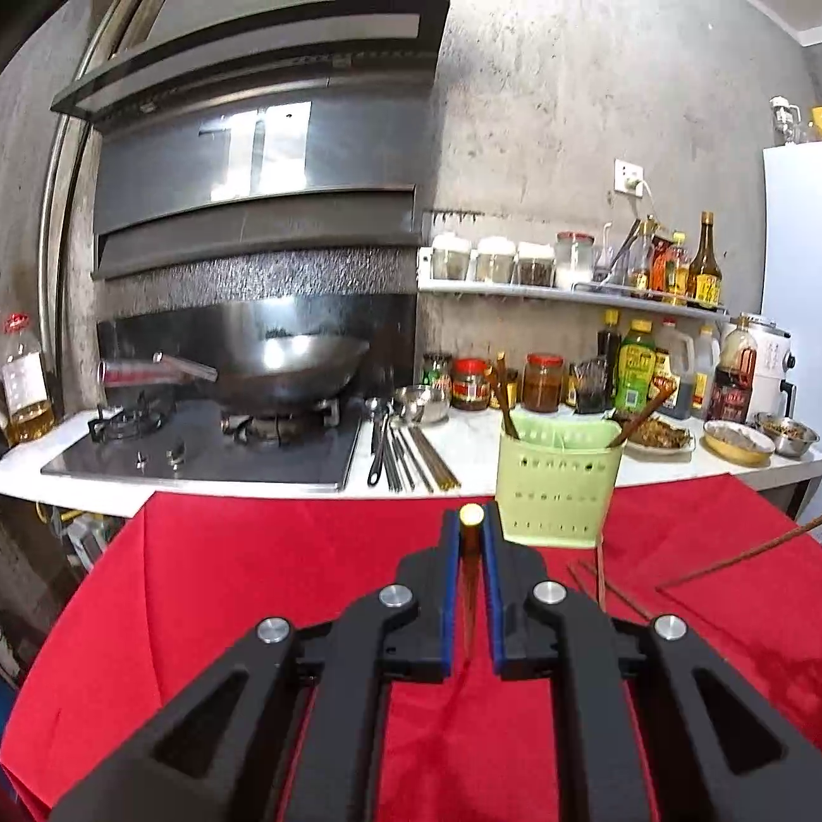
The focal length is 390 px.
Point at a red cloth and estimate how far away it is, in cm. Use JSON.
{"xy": [198, 569], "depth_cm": 33.9}
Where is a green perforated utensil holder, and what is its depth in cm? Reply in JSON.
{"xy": [559, 472], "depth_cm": 41.0}
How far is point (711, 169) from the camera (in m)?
0.80
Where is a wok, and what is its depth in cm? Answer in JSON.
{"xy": [282, 375], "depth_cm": 53.1}
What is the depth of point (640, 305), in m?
0.80
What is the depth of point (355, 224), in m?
0.74
